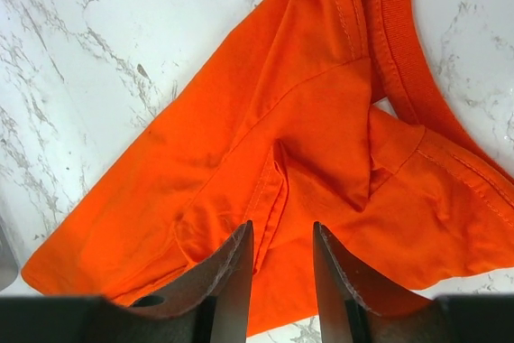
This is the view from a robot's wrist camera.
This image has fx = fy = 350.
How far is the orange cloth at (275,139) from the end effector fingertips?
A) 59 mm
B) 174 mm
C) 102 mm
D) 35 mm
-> C) 102 mm
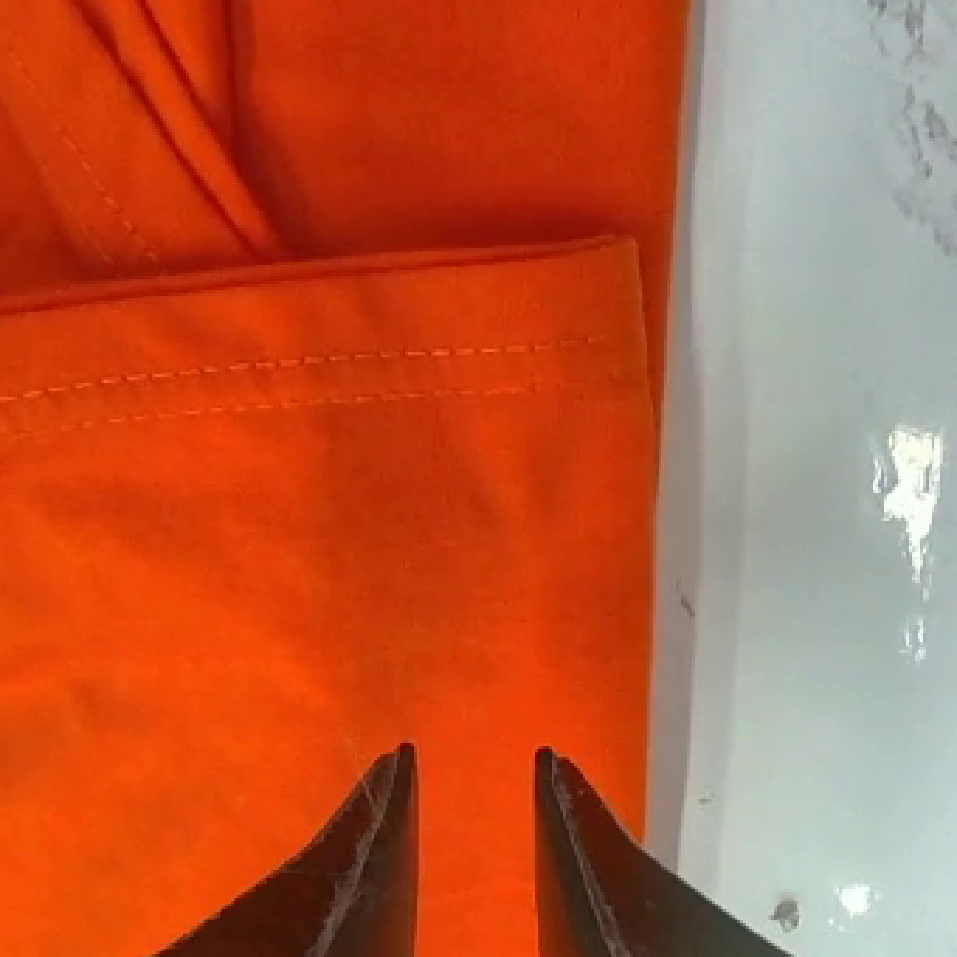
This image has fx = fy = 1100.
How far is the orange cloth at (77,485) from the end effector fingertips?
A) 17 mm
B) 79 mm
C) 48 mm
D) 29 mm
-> B) 79 mm
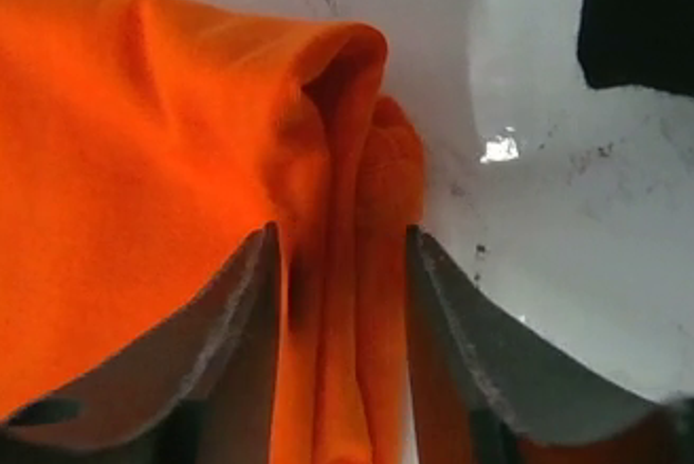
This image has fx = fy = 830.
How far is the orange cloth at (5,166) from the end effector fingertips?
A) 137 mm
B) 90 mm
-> B) 90 mm
